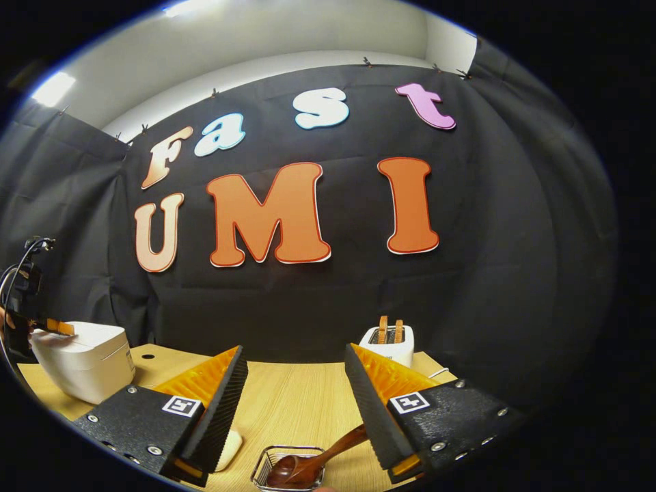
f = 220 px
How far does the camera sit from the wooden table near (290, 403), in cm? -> About 38 centimeters
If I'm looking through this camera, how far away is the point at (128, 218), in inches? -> About 27 inches
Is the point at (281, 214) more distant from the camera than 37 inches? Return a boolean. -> False
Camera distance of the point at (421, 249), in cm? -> About 56 centimeters
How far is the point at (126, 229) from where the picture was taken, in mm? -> About 671 millimeters
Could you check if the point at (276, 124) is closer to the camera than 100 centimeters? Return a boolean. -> True
